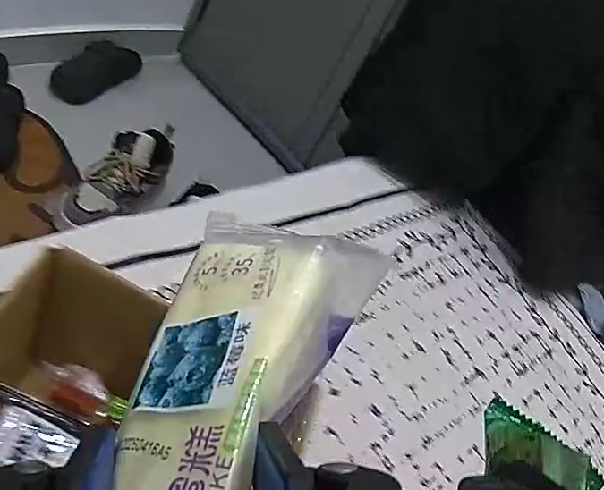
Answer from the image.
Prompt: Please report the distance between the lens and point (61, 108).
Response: 1326 mm.

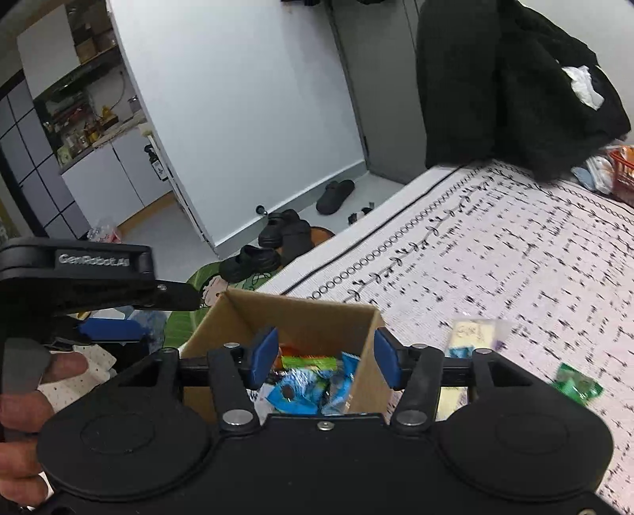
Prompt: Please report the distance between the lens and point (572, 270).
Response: 256 mm.

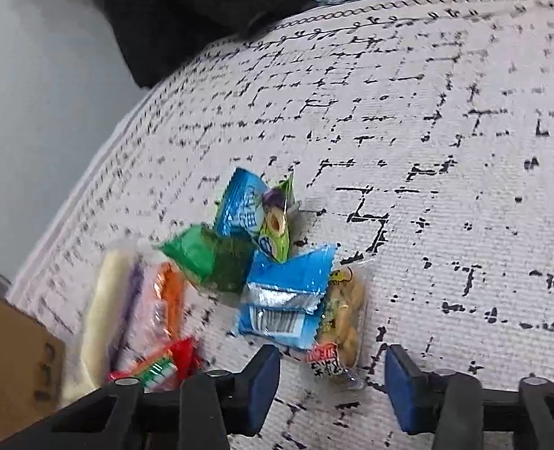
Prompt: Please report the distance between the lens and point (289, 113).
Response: 316 mm.

